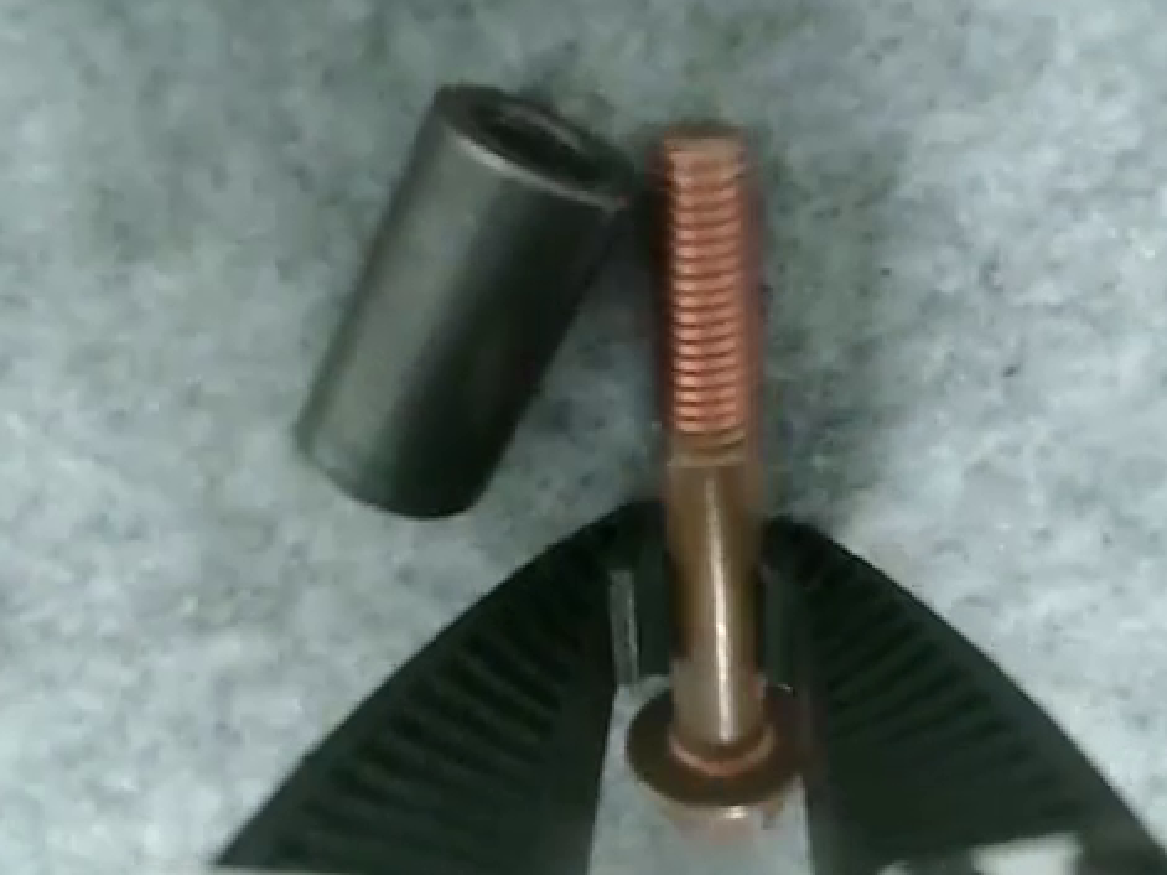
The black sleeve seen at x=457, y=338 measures 0.8 inches across.
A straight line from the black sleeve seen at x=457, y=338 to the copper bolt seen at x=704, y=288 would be 1.0 inches long.
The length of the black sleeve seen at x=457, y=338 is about 1.8 inches.
